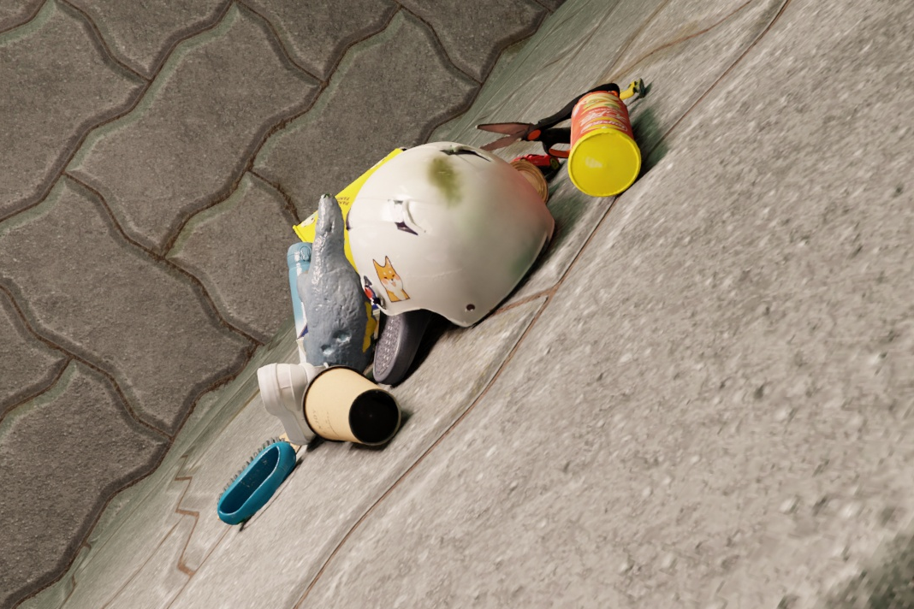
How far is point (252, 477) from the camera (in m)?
1.252
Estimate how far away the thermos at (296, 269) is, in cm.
139.0
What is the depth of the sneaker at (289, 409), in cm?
106.1
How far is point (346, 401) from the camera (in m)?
0.850
